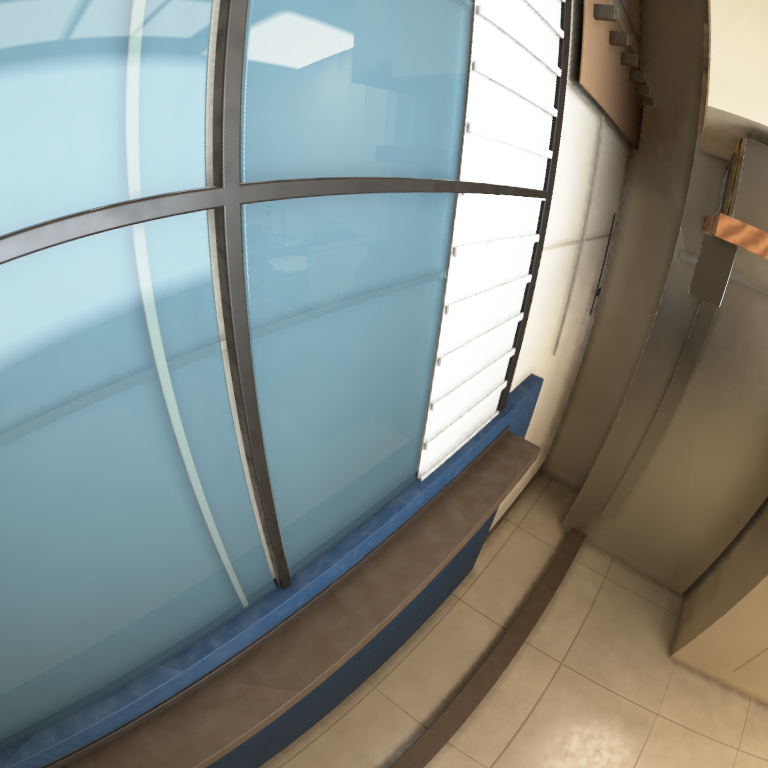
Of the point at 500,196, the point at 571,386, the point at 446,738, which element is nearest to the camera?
the point at 500,196

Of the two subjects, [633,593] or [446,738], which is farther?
[633,593]

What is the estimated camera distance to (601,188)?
1073 mm

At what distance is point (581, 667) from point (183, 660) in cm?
160.0

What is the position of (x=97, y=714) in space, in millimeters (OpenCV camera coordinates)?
(-384, 443, 296)

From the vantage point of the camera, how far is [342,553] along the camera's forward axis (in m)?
0.60

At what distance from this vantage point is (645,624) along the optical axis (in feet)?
4.44

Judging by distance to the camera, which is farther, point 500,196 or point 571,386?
point 571,386

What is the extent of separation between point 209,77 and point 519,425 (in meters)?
1.10

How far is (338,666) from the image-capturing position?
0.51 metres

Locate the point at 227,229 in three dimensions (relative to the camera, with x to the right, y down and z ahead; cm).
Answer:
(-11.6, -11.5, 26.3)

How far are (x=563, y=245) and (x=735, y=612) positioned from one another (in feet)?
5.05

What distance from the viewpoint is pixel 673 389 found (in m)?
1.25

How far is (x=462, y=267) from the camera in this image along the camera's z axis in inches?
22.11

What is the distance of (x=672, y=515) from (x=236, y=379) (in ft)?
6.28

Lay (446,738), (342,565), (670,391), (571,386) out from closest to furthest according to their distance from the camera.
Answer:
(342,565) → (446,738) → (670,391) → (571,386)

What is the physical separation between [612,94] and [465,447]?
1053 mm

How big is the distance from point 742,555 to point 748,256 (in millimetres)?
1212

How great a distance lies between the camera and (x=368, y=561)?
664mm

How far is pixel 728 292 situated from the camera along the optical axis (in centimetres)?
100.8

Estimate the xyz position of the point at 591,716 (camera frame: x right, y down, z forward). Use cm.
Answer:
(82.4, 132.0, 102.6)

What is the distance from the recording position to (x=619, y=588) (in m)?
1.55

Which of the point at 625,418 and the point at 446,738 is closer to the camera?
the point at 446,738
